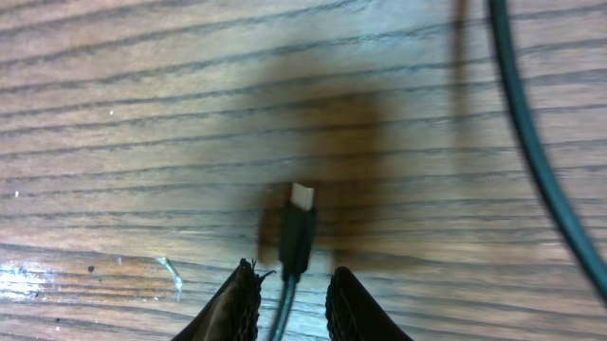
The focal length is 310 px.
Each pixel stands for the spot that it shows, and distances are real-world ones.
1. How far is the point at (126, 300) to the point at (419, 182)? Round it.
The distance is about 12 cm.
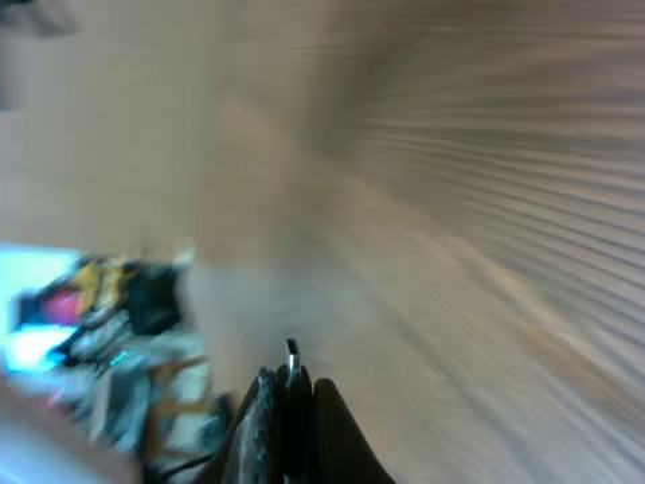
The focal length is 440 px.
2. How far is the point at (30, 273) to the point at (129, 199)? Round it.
The distance is about 276 cm.
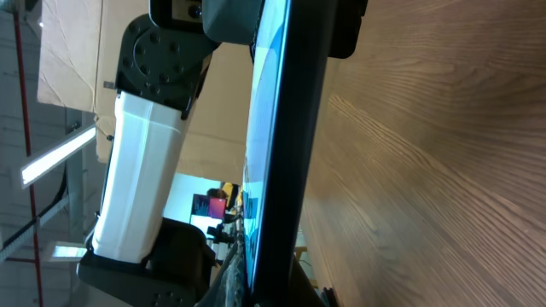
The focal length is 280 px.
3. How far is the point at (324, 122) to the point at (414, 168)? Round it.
The distance is about 46 cm.
